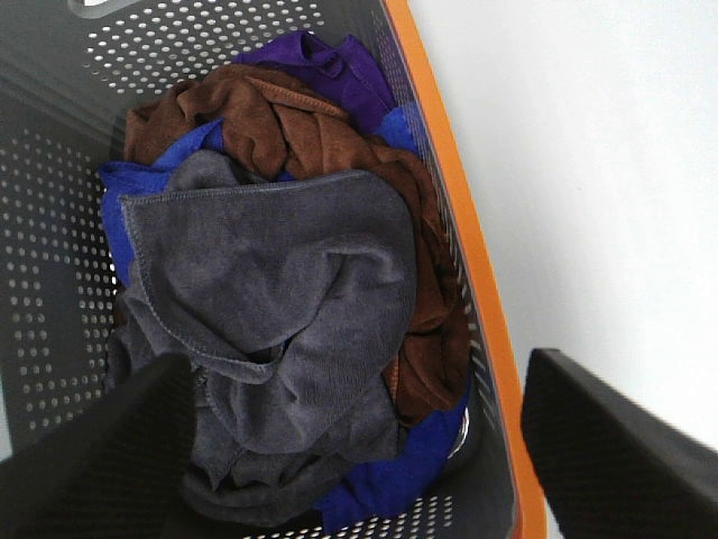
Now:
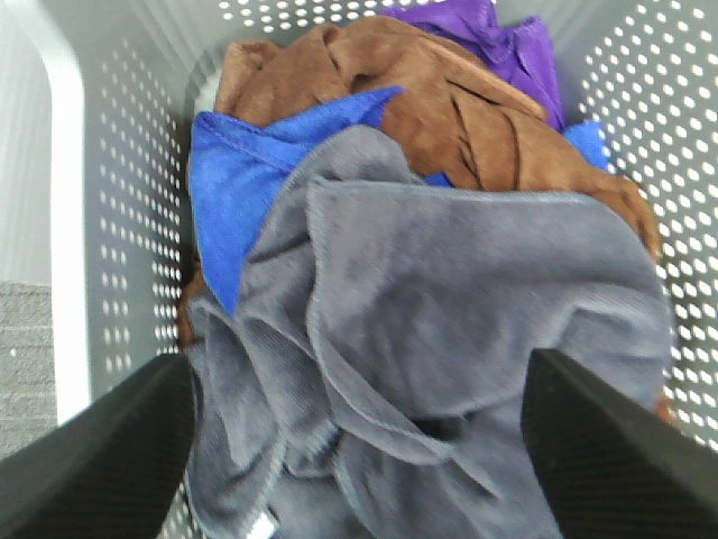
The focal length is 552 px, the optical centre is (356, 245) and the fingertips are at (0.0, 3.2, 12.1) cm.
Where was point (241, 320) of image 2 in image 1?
[128, 301]
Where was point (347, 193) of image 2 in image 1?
[155, 202]
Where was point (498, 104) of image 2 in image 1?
[312, 112]
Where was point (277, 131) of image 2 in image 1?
[156, 166]
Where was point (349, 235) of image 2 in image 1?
[163, 230]
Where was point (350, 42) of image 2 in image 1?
[190, 92]
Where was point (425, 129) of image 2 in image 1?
[256, 143]
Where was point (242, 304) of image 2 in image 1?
[127, 290]
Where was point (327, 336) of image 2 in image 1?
[178, 303]
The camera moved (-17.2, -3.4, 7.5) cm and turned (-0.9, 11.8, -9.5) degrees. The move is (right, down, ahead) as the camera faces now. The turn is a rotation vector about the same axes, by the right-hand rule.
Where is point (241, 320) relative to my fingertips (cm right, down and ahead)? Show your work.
Match in image 1: (128, 301)
Lens distortion: small
With the camera's turn undone = (128, 301) rotated by (0.9, -11.8, 9.5) degrees = (-25, 245)
Shift in x = -25 - 241 = -266 px
Pixels from centre = -25 - 356 = -381 px
Depth = (focal length × move right - pixels from centre × move ahead) / shift = (552 × (-17.2) - (-381) × 7.5) / (-266) = (-9494.4 - (-2857.5)) / (-266) = -6636.9 / (-266) = 25.0 cm
Right of the camera = (x - centre x) × depth / focal length = (241 - 356) × 25.0 / 552 = -5.2 cm
Down from the camera = (y - centre y) × depth / focal length = (320 - 245) × 25.0 / 552 = 3.4 cm
From the fingertips = (right, down, depth) - fingertips = (-5.2, 3.4, 25.0) - (0.0, 3.2, 12.1) = (-5.2, 0.2, 12.9) cm
Between the fingers? no
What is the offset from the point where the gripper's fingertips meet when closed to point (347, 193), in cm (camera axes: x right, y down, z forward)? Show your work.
Match in image 1: (155, 202)
Lens distortion: small
With the camera's turn undone = (155, 202) rotated by (0.9, -11.8, 9.5) degrees = (26, 142)
Shift in x = 26 - 347 = -321 px
Pixels from centre = 26 - 356 = -330 px
Depth = (focal length × move right - pixels from centre × move ahead) / shift = (552 × (-17.2) - (-330) × 7.5) / (-321) = (-9494.4 - (-2475)) / (-321) = -7019.4 / (-321) = 21.9 cm
Right of the camera = (x - centre x) × depth / focal length = (347 - 356) × 21.9 / 552 = -0.4 cm
Down from the camera = (y - centre y) × depth / focal length = (193 - 245) × 21.9 / 552 = -2.1 cm
From the fingertips = (right, down, depth) - fingertips = (-0.4, -2.1, 21.9) - (0.0, 3.2, 12.1) = (-0.4, -5.3, 9.8) cm
Between the fingers? no
